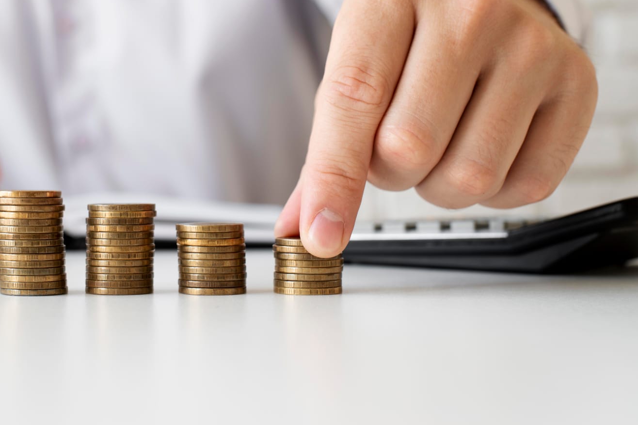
lens-to-stack of coins located at x=30, y=243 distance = 34.8 cm
the open notebook depth from viewpoint = 47.8 cm
foreground pick, the point at x=28, y=175 vs the point at x=515, y=33 = The point at x=515, y=33
the point at x=77, y=28 depth (from camera) = 77.3 cm
depth to the point at x=478, y=240 = 37.1 cm
distance between the stack of coins located at x=30, y=243 and the open notebook located at x=71, y=224 = 13.1 cm
